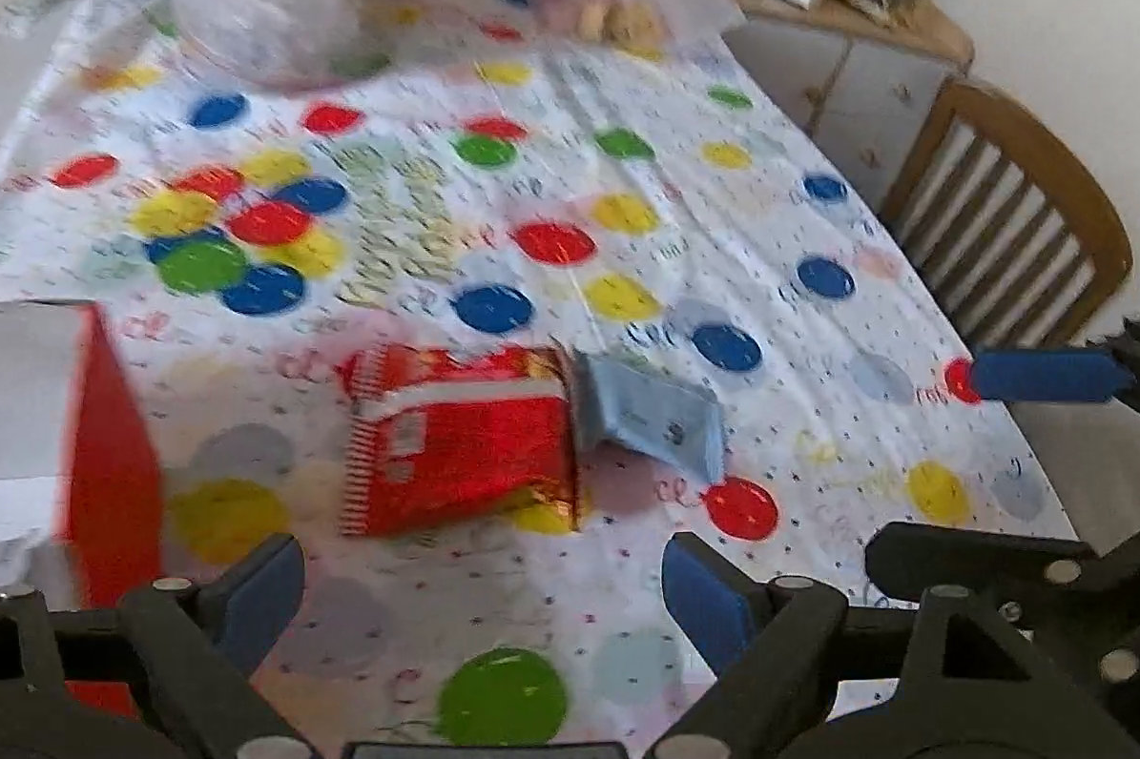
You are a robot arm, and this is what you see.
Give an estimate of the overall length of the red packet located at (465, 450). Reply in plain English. Approximately 9.5 cm.
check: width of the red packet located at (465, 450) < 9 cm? Yes
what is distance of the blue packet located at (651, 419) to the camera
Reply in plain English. Roughly 31.4 cm from the viewpoint.
